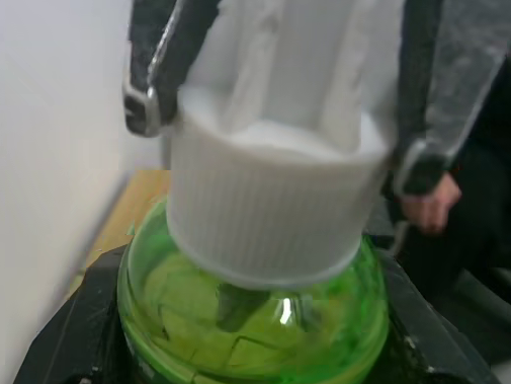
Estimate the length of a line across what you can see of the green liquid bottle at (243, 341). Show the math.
True size ≈ 3.9 cm
Endpoints: (120, 317), (370, 367)
Size in pixels = √((370 - 120)² + (367 - 317)²) = 255 px
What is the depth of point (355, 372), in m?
0.06
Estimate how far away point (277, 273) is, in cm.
5.3
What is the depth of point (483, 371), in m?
0.06
